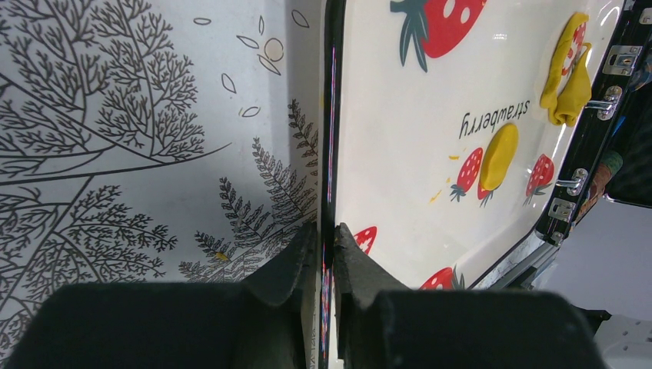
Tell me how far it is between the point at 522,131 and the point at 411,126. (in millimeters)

167 mm

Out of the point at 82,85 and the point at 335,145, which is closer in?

The point at 82,85 is closer to the camera.

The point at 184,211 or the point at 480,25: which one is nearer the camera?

I'd say the point at 184,211.

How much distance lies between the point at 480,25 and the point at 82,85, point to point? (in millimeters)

They're about 185 mm apart.

